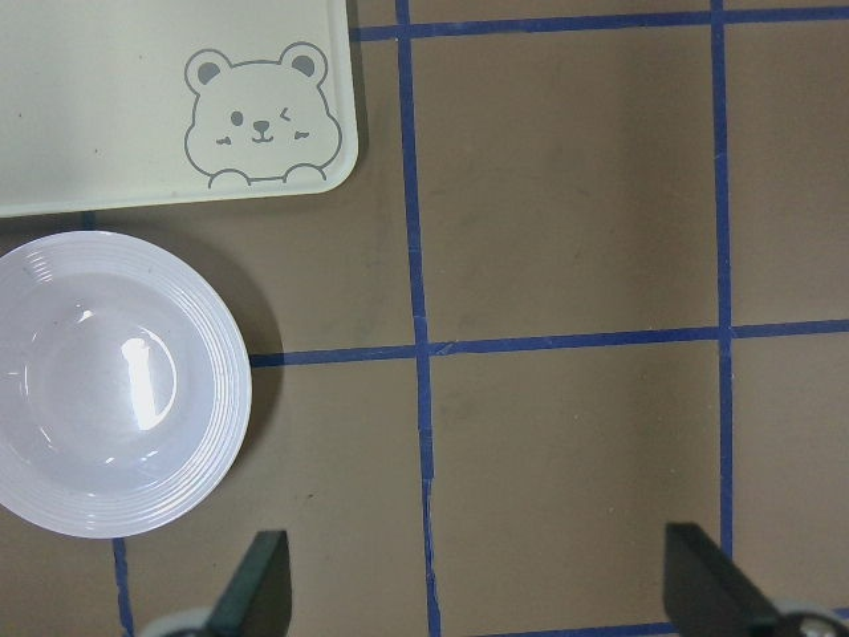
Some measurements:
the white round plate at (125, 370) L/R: left
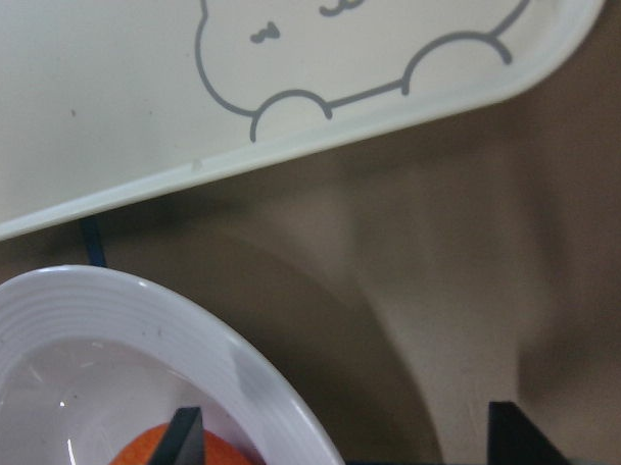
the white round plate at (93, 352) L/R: left
